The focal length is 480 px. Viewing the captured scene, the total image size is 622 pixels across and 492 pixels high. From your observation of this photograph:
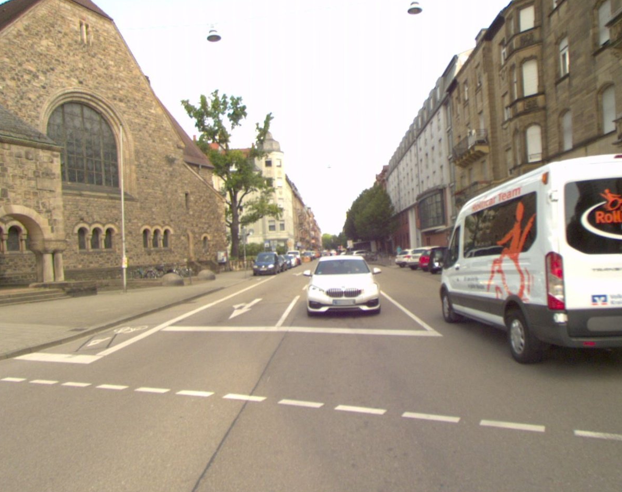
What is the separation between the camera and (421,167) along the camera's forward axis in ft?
200

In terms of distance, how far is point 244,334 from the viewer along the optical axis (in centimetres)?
1044

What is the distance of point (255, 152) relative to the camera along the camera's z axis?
215 ft

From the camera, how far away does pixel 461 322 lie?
8471 millimetres

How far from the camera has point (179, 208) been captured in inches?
1531

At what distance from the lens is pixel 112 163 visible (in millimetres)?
34308

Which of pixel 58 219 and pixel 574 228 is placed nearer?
pixel 574 228

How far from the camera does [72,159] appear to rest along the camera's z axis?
31.6 meters

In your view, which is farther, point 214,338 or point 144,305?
point 144,305

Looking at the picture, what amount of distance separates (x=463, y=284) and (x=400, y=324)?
2601mm

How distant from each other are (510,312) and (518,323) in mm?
217

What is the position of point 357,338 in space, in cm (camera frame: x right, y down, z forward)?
(91, 178, 909)

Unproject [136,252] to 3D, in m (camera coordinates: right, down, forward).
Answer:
(-12.32, 0.45, 34.69)

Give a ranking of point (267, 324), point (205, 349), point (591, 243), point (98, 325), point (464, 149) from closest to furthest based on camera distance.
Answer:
point (591, 243)
point (205, 349)
point (267, 324)
point (98, 325)
point (464, 149)

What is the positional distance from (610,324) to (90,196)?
32.5m

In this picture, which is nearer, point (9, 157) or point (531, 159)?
point (9, 157)

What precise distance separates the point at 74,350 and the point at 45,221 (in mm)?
13281

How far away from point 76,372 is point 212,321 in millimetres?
5087

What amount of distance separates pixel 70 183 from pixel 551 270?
31915 mm

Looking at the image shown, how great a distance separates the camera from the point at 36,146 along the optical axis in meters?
21.1

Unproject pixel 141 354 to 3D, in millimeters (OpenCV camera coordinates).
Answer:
(-3205, 2068, 9213)

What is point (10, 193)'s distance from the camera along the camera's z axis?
20.1 metres

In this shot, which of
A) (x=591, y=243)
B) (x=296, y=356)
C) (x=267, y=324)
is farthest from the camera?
(x=267, y=324)
